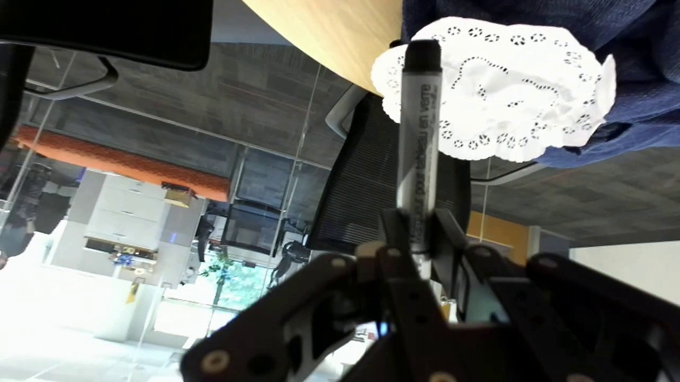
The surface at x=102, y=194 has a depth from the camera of 451.1 cm.
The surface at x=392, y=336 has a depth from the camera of 8.9 cm.
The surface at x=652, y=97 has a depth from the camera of 39.8 cm.
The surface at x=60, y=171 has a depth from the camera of 414.2 cm.
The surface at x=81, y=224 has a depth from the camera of 447.5 cm.
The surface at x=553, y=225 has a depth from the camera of 376.4 cm.
